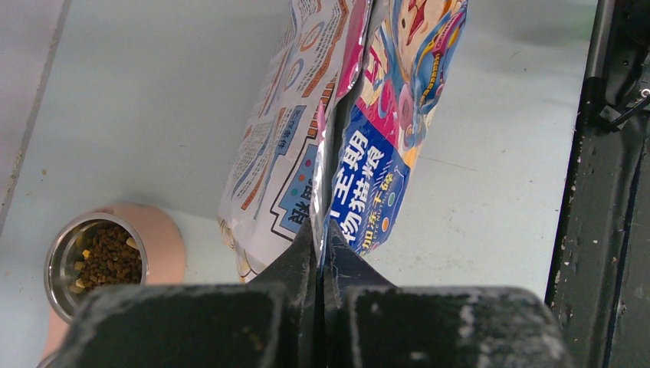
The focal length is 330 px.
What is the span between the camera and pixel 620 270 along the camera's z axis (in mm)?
349

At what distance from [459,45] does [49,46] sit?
0.584 metres

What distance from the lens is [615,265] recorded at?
350 millimetres

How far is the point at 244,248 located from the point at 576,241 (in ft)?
1.202

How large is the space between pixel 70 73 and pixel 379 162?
509 millimetres

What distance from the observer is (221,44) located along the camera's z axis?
44.6 cm

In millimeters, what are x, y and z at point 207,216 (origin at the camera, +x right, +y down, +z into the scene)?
(-154, 40, 422)

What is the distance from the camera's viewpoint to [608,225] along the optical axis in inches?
13.99

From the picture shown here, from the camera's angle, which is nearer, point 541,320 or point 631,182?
point 541,320

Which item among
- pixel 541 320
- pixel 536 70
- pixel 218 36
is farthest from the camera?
pixel 218 36

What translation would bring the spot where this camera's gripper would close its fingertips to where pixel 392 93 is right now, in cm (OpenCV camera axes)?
(4.2, -7.4, 5.2)

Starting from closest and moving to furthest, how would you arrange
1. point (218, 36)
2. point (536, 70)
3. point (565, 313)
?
point (565, 313)
point (536, 70)
point (218, 36)

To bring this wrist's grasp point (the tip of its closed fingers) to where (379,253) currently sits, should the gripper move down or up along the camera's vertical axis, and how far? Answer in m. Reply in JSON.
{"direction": "down", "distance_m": 0.063}

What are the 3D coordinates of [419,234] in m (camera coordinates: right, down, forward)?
(0.108, 0.058, 0.384)

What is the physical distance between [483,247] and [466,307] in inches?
15.07

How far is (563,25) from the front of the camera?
1.271ft

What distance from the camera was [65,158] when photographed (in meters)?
0.461

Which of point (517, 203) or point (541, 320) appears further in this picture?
point (517, 203)

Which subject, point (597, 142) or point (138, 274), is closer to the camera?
point (597, 142)

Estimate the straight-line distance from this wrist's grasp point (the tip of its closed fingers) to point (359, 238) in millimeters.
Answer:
71

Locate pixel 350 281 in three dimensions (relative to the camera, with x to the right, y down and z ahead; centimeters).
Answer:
(0.6, 2.3, 7.9)

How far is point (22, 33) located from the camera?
0.455 meters

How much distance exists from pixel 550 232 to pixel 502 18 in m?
0.261

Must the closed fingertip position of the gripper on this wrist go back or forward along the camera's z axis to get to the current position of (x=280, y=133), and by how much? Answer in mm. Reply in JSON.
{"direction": "forward", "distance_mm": 51}

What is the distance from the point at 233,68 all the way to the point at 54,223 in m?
0.328

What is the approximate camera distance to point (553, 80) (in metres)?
0.383

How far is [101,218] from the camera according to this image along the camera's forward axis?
384 mm
